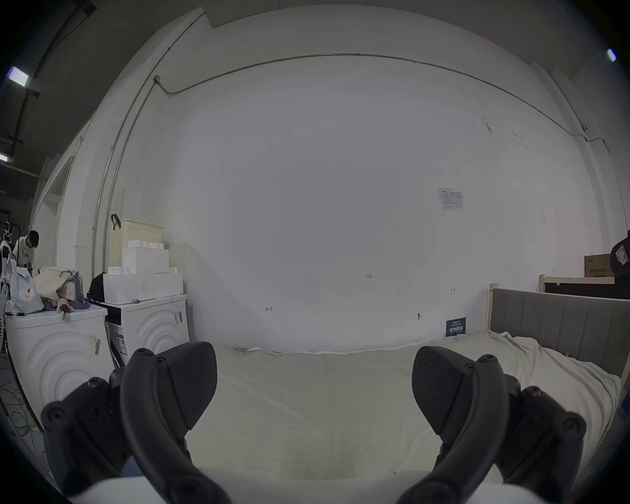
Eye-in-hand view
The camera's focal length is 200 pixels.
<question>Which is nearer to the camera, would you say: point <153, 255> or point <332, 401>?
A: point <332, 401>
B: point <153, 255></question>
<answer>A: point <332, 401></answer>
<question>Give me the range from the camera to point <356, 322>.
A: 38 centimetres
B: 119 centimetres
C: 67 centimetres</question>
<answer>B: 119 centimetres</answer>
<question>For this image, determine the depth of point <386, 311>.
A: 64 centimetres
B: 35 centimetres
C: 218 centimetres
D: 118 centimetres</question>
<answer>D: 118 centimetres</answer>
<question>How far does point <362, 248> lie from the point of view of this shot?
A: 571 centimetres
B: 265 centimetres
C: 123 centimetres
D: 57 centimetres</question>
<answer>C: 123 centimetres</answer>
